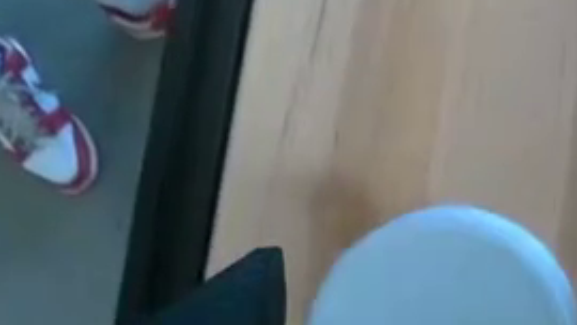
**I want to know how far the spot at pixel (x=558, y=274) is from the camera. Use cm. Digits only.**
8.5

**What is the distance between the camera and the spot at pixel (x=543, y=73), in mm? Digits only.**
154

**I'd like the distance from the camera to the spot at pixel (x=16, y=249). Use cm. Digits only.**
114.6

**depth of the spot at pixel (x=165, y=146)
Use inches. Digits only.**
7.2

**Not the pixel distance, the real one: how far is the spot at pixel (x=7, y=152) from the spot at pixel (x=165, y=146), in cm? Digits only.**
107.4

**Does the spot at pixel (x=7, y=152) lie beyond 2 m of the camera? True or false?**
False

